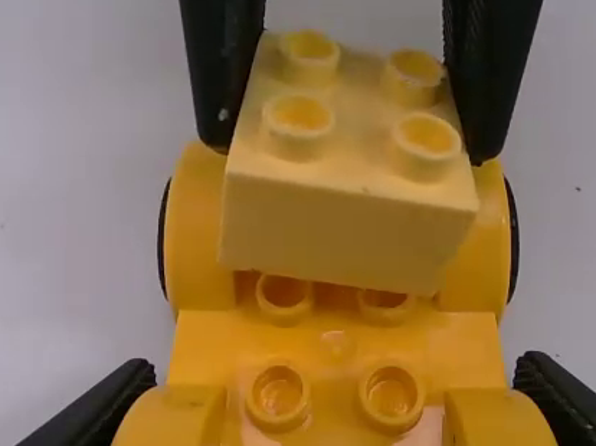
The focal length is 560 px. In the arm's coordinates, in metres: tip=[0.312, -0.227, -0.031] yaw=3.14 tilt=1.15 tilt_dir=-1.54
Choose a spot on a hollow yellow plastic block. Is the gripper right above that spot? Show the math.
Hollow yellow plastic block: pixel (350, 189)
Spot straight below the gripper: (334, 387)
Offset right in the image ≈ 0.005 m
Offset up in the image ≈ 0.009 m
Image right, in the arm's axes = (cos(yaw), sin(yaw)) = (cos(3.14), sin(3.14)) = (-1.000, 0.002)
Image up, in the arm's axes = (-sin(yaw), cos(yaw)) = (-0.002, -1.000)
Move = offset right * image right + offset up * image up = 0.005 * (-1.000, 0.002) + 0.009 * (-0.002, -1.000) = (-0.005, -0.009) m
Target = tip + move = (0.312, -0.227) + (-0.005, -0.009) = (0.307, -0.236) m
Length of the move = sqrt((-0.005)^2 + (-0.009)^2) = 0.010 m
Lined up (within 0.02 m)? 0.010 < 0.02, so yes
